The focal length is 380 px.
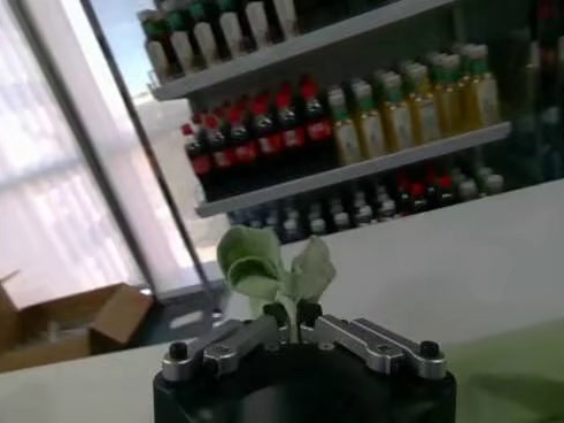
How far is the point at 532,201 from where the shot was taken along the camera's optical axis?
1.613 ft

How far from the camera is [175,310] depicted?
1978 millimetres

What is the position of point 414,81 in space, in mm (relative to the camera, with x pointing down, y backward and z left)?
(-339, -991, -343)

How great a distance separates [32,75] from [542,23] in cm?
192.7

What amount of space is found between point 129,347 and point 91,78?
127.7cm

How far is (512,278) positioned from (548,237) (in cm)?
8.6

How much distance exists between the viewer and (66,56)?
1.641 metres

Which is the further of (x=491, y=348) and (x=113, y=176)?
(x=113, y=176)

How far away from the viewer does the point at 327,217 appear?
122.9 centimetres

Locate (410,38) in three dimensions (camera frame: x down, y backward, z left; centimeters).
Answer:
(-56.3, -124.0, -41.9)

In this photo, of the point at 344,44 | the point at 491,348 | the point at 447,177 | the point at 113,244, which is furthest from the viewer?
the point at 113,244

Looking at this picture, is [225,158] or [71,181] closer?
[225,158]

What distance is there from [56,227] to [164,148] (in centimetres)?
81.4

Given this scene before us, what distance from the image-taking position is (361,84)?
104.3 centimetres

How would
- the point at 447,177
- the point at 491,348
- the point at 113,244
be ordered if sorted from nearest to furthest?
1. the point at 491,348
2. the point at 447,177
3. the point at 113,244

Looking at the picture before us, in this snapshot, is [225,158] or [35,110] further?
[35,110]

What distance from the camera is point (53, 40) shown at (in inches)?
63.64

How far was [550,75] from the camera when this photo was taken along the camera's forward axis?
2.756ft

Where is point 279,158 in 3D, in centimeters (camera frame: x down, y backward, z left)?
(-15.3, -108.6, 0.7)

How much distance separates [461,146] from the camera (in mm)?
1016

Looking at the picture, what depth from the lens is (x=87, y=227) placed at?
198.7cm

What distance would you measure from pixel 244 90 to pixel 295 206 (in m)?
0.450

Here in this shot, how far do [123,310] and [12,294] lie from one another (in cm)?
87.6
